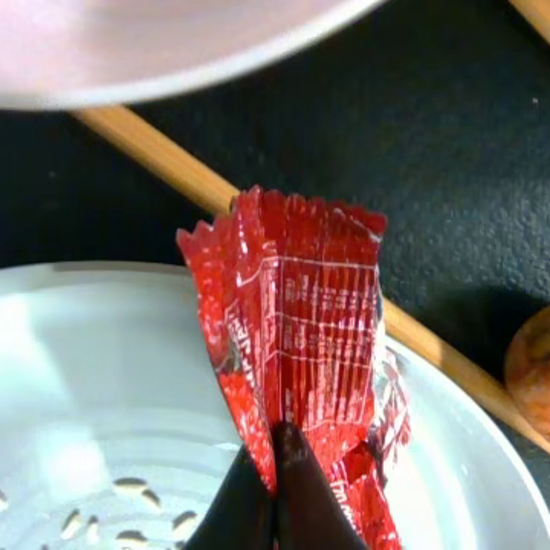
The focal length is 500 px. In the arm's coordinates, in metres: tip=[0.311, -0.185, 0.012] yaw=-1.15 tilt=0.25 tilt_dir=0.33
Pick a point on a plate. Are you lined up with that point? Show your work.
Plate: pixel (20, 379)
Spot straight below the gripper: (275, 411)
Error right in the picture ≈ -0.054 m
Error up in the picture ≈ 0.010 m
Picture right, in the arm's axes = (cos(yaw), sin(yaw)) = (cos(-1.15), sin(-1.15)) = (0.408, -0.913)
Picture up, in the arm's axes = (-sin(yaw), cos(yaw)) = (0.913, 0.408)
Move = error right × picture right + error up × picture up = -0.054 × (0.408, -0.913) + 0.010 × (0.913, 0.408) = (-0.013, 0.053) m
Goal = tip + move = (0.311, -0.185) + (-0.013, 0.053) = (0.298, -0.132) m
Distance to move = √((-0.013)² + 0.053²) = 0.055 m
Lined up (within 0.02 m)? 0.055 ≥ 0.02, so no
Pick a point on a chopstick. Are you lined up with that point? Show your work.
Chopstick: pixel (118, 124)
Spot straight below the gripper: (275, 411)
Error right in the picture ≈ -0.032 m
Error up in the picture ≈ 0.061 m
Picture right, in the arm's axes = (cos(yaw), sin(yaw)) = (cos(-1.15), sin(-1.15)) = (0.408, -0.913)
Picture up, in the arm's axes = (-sin(yaw), cos(yaw)) = (0.913, 0.408)
Move = error right × picture right + error up × picture up = -0.032 × (0.408, -0.913) + 0.061 × (0.913, 0.408) = (0.043, 0.054) m
Goal = tip + move = (0.311, -0.185) + (0.043, 0.054) = (0.354, -0.131) m
Distance to move = √(0.043² + 0.054²) = 0.069 m
Lined up (within 0.02 m)? 0.069 ≥ 0.02, so no
